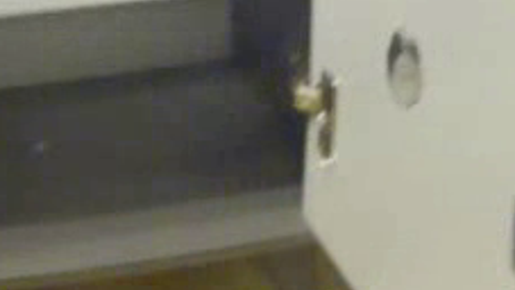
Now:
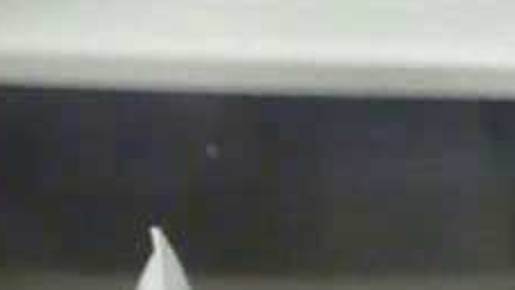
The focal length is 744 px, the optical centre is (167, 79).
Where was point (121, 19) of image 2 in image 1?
out of view
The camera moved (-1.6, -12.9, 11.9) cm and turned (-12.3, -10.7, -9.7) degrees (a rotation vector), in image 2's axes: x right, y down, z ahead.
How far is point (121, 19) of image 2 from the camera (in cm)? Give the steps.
Same point in image 1: out of view, so can't triangulate
Depth ≈ 26.2 cm
